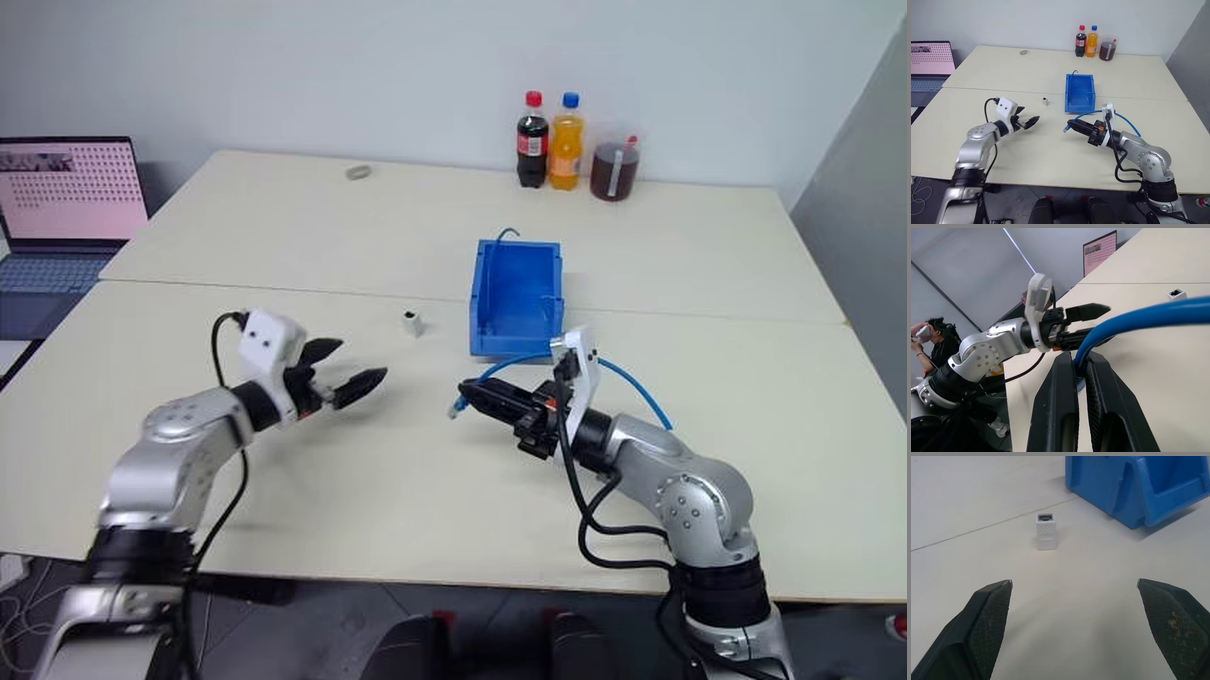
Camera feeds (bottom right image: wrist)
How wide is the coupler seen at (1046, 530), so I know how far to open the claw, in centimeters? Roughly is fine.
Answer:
about 2 cm
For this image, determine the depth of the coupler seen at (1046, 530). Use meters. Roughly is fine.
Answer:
about 0.18 m
